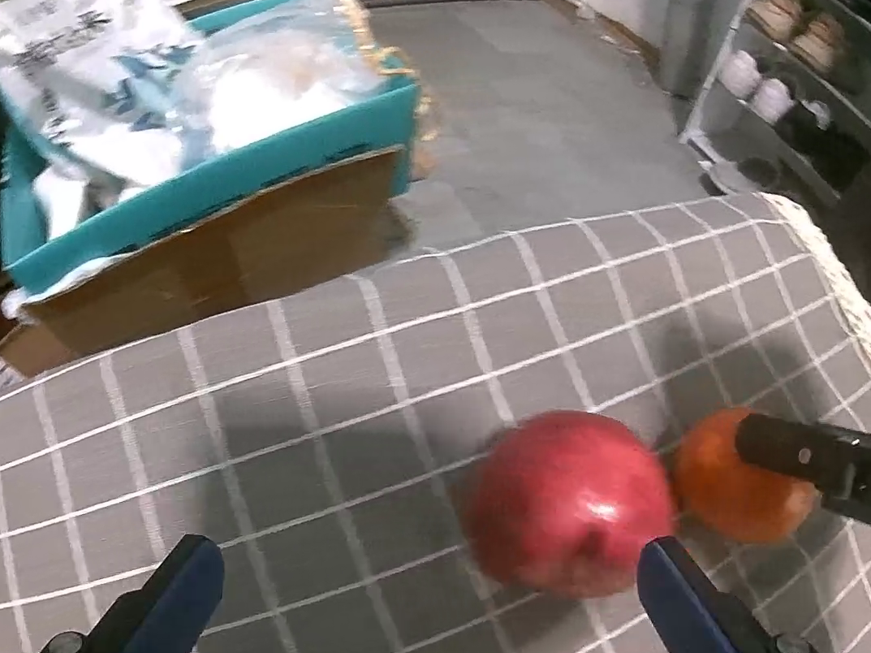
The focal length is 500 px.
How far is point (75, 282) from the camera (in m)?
0.292
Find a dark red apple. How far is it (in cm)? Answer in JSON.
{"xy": [559, 512], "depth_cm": 14.5}
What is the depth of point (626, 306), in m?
0.239
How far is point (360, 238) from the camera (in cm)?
47.1
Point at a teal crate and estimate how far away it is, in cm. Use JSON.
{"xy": [379, 123], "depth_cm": 35.1}
